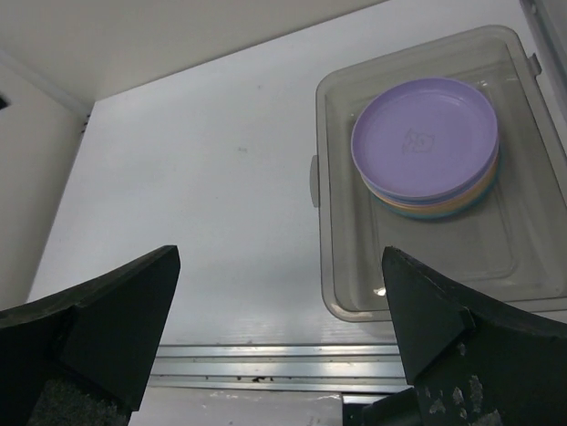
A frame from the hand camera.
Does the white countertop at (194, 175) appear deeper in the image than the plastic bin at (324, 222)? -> Yes
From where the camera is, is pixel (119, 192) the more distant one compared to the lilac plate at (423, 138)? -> Yes
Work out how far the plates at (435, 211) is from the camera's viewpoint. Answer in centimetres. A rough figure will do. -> 50 centimetres
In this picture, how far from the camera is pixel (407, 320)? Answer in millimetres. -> 117 millimetres
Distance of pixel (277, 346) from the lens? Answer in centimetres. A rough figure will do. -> 56 centimetres
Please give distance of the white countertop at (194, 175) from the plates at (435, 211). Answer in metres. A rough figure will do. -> 0.50 metres
